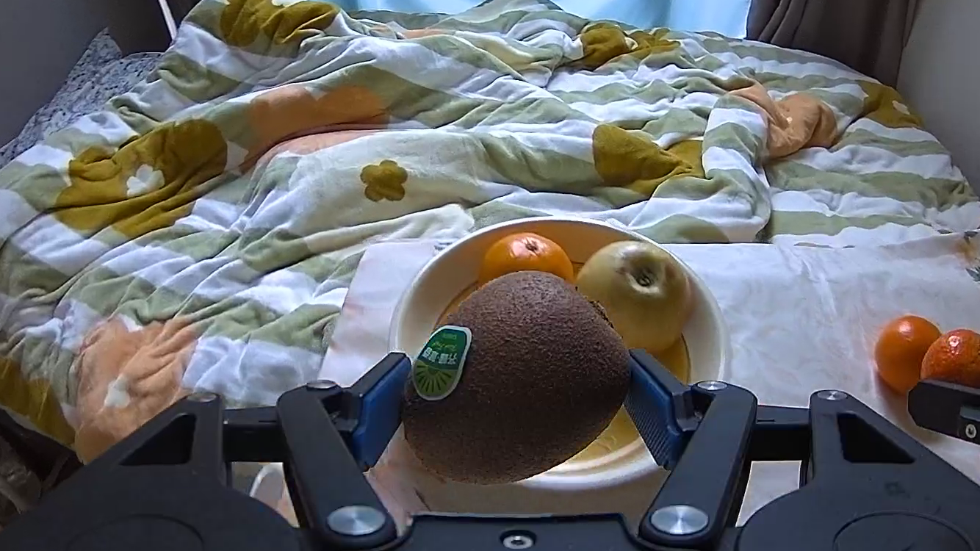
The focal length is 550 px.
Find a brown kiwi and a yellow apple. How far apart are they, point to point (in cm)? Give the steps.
Brown kiwi: at (547, 369), depth ≈ 11.8 cm
Yellow apple: at (637, 283), depth ≈ 30.0 cm
Offset in the image plane ≈ 6.0 cm
Depth offset = 30.0 - 11.8 = 18.2 cm
Straight-line distance = sqrt(offset in the image plane^2 + depth offset^2) = sqrt(6.0^2 + 18.2^2) = 19.2 cm
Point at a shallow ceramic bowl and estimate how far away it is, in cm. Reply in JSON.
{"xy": [449, 273], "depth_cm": 35.3}
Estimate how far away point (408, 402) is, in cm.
12.4
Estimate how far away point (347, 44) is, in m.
0.857
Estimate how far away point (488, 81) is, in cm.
91.4
